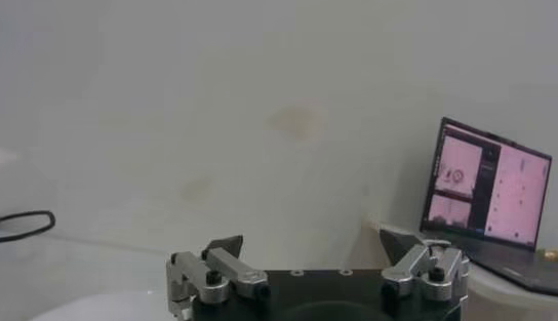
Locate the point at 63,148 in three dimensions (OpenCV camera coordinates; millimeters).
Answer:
(-396, -23, 640)

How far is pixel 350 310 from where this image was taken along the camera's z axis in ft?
0.433

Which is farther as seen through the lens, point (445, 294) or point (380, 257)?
point (380, 257)

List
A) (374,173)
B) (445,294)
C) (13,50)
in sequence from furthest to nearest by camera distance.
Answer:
(374,173)
(13,50)
(445,294)

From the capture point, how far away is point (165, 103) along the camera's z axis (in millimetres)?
672

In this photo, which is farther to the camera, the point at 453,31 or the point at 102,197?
the point at 453,31

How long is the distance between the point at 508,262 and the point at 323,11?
0.619m

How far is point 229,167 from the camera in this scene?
27.91 inches

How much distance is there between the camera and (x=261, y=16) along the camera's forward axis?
695 millimetres

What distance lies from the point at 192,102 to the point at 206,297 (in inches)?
22.92

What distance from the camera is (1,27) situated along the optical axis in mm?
609

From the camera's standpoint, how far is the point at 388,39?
0.760 metres

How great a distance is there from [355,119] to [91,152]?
21.33 inches

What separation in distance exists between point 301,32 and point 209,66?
206mm

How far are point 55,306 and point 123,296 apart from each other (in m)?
0.078

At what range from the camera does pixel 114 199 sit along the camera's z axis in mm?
666

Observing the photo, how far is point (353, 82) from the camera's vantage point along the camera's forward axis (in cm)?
75.2

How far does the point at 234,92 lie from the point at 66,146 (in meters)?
0.326

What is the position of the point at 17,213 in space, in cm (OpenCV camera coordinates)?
(-46.4, 9.5, 62.3)

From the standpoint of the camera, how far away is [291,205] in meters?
0.746

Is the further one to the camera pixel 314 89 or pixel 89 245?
pixel 314 89

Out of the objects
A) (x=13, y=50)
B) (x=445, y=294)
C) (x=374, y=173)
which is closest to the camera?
(x=445, y=294)

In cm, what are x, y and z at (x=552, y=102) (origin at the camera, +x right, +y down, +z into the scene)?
(75.1, -16.1, 87.8)
